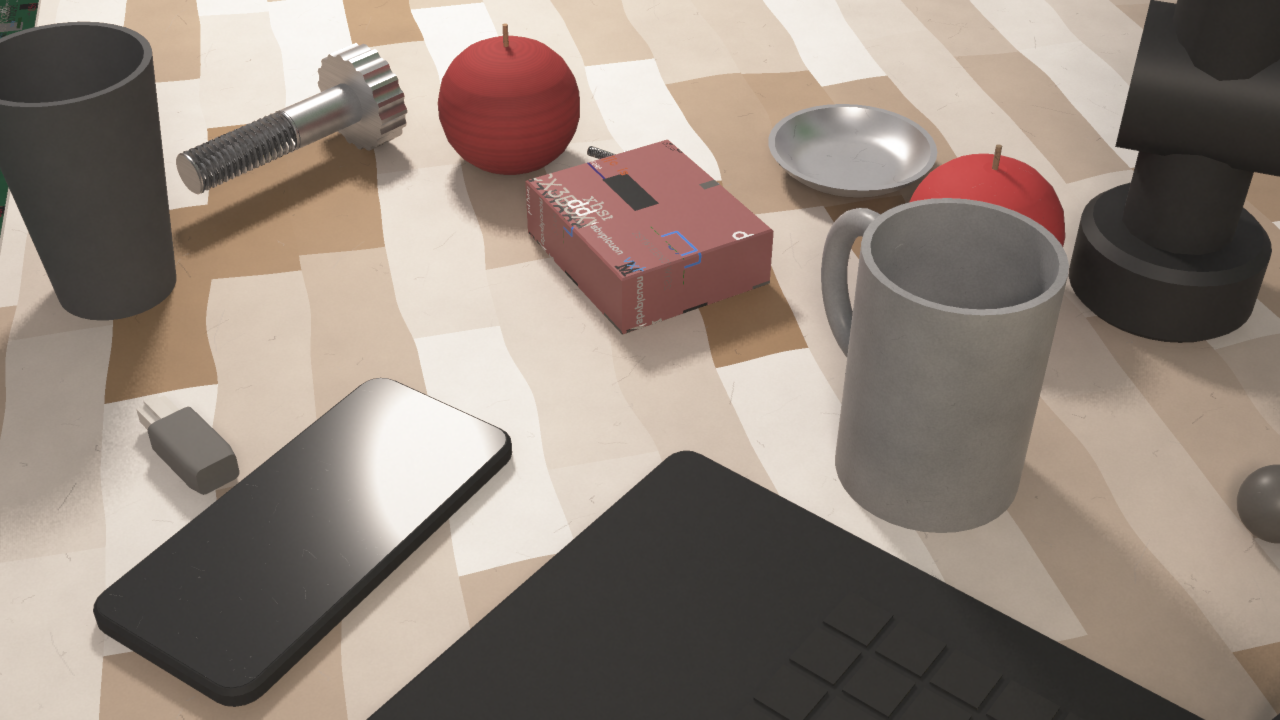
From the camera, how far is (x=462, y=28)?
806 mm

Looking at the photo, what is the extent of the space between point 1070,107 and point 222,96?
430 mm

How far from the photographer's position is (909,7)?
830 mm

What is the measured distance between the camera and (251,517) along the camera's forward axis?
0.50 metres

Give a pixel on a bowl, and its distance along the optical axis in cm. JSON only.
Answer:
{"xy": [852, 149], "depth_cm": 70.0}

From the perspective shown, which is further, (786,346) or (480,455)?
(786,346)

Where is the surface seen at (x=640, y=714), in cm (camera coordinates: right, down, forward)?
(0.0, 10.4, 43.2)

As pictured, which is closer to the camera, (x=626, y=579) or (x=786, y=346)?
(x=626, y=579)

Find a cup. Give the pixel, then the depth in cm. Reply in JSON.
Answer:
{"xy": [88, 164], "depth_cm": 54.7}

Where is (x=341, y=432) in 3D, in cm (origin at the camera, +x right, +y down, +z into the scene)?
(-10.9, 2.6, 53.4)

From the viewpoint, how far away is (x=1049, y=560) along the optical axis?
49.8cm

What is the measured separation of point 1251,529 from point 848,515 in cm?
13.6

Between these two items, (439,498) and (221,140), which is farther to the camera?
(221,140)

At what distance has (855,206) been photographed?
2.194ft

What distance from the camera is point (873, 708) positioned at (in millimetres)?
433

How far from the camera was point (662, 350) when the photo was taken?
586 mm

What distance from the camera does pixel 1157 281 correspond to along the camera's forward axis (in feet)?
1.88

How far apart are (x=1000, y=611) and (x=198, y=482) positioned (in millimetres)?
277

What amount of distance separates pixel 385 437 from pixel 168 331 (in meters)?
0.12
